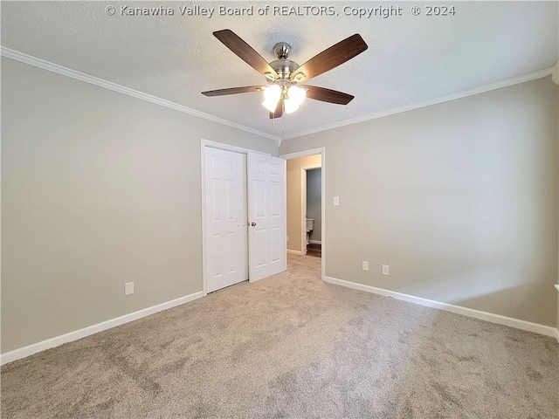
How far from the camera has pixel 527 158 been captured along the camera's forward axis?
2.09 metres

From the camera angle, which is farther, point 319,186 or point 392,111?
point 319,186

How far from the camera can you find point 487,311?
2289 millimetres

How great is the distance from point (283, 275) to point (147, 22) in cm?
335

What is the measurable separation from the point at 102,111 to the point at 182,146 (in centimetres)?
79

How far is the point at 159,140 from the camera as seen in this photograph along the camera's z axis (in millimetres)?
2553

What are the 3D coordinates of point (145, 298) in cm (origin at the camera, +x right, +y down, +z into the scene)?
(-142, 95, 245)

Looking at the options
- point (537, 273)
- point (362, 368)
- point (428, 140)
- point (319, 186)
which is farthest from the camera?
point (319, 186)

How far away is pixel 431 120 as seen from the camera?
2578 millimetres

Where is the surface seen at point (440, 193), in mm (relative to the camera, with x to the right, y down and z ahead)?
(1771, -178, 2535)

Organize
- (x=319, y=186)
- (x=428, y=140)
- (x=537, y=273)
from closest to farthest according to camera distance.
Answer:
1. (x=537, y=273)
2. (x=428, y=140)
3. (x=319, y=186)

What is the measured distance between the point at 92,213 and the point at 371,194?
3.08m

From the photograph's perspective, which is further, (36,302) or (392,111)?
(392,111)

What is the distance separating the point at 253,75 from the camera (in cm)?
201

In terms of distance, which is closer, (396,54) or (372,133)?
(396,54)

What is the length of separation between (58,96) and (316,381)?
2982 mm

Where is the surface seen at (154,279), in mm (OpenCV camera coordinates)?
(-1369, 768, 2520)

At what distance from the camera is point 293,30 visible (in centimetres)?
152

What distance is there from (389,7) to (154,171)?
2441 mm

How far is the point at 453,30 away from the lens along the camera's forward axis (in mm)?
1512

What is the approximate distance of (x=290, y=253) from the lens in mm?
5414

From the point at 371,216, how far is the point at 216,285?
2.27 metres

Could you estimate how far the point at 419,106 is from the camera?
8.68 feet
